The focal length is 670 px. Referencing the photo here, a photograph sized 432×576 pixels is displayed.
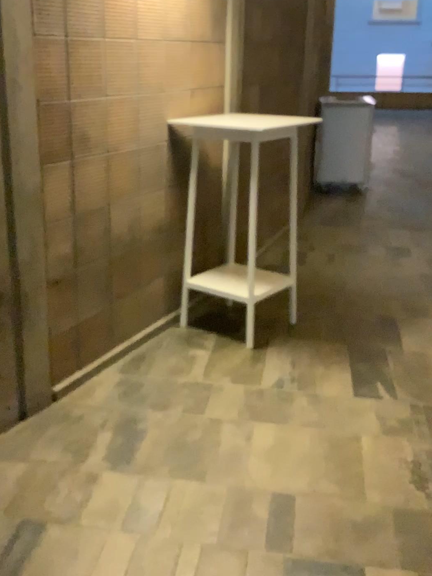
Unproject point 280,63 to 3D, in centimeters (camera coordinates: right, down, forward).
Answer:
(47, -162, 474)

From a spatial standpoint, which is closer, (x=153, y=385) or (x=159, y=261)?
(x=153, y=385)

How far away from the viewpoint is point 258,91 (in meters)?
4.46

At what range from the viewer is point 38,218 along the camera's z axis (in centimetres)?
271

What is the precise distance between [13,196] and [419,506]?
6.13 ft

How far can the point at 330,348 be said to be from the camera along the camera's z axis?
11.8 ft

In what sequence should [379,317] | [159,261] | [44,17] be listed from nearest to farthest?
[44,17], [159,261], [379,317]

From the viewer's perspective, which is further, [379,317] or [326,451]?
[379,317]

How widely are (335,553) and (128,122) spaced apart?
205cm

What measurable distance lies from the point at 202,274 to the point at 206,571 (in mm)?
1974

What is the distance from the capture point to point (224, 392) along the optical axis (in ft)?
10.2

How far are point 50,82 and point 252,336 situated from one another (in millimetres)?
1713

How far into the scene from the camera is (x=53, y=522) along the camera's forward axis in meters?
2.25

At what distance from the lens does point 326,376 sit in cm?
329

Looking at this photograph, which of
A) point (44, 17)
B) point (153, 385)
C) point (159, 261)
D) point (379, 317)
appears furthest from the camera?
point (379, 317)

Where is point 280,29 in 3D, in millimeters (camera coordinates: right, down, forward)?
(464, -1856, 4691)

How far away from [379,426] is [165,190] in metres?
1.63

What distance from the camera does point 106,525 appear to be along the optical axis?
2249 millimetres

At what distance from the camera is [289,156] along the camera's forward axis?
3500 millimetres

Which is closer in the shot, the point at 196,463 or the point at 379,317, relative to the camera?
the point at 196,463

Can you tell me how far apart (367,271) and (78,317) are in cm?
241

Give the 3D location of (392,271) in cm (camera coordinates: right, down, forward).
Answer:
(125, -12, 477)

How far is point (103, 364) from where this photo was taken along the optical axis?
327 centimetres
